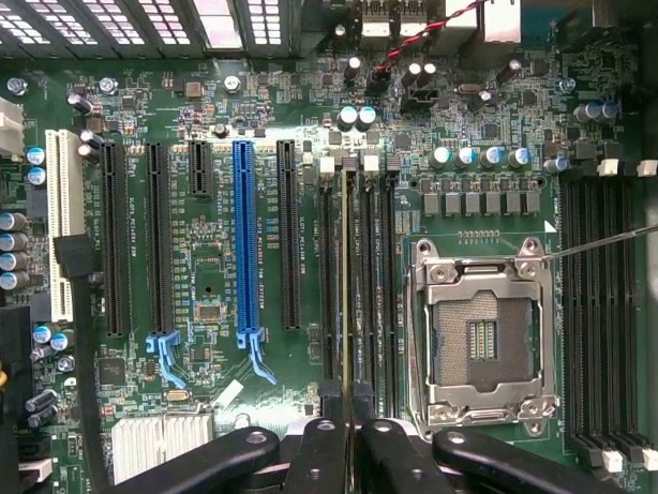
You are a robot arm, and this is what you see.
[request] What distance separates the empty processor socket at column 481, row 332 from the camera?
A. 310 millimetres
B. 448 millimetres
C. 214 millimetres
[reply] C
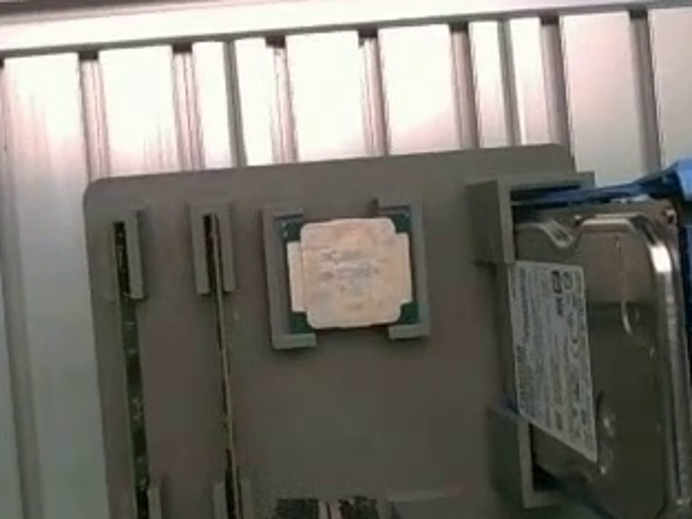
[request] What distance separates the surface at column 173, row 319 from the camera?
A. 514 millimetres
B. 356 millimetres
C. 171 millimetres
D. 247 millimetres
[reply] B
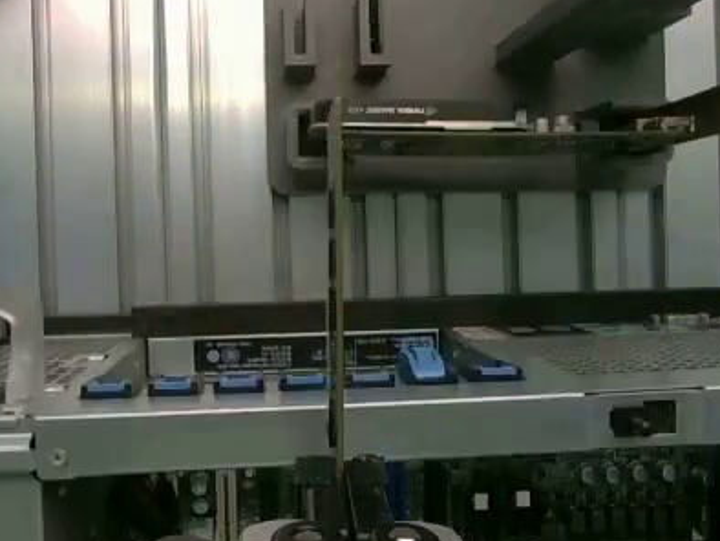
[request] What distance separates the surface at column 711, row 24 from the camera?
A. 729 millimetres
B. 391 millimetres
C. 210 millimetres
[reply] B
